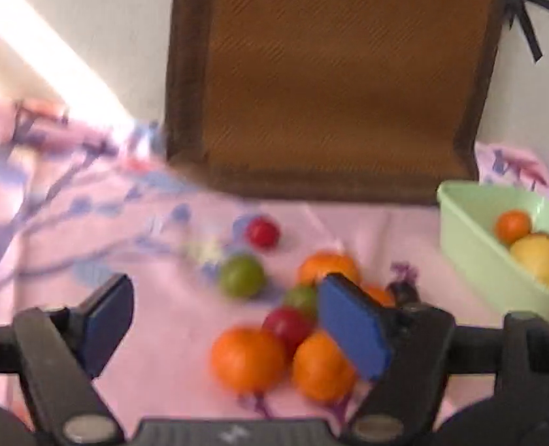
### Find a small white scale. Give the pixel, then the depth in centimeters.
I can't tell, because I don't see any small white scale.

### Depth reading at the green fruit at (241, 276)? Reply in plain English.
The camera is 30 cm from the green fruit at (241, 276).

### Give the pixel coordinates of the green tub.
(483, 270)

